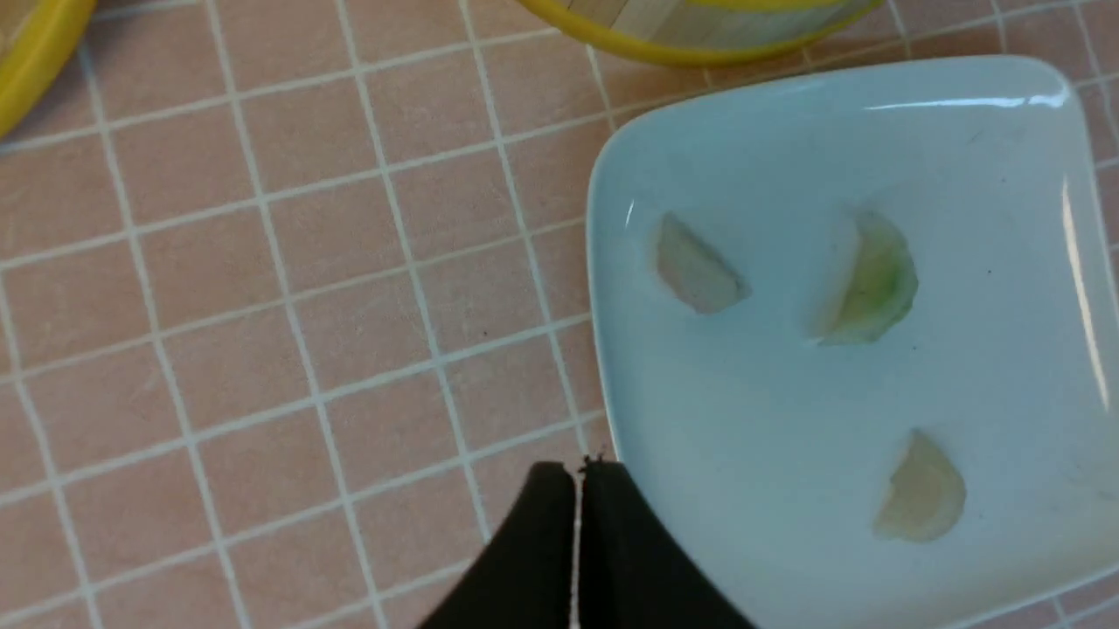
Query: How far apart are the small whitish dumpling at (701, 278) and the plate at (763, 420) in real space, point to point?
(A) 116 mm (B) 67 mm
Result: B
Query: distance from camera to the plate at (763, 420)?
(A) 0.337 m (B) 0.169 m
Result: A
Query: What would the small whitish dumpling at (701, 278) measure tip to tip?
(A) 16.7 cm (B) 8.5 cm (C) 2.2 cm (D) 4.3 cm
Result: D
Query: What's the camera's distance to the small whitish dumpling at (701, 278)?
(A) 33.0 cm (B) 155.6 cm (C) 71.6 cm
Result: A
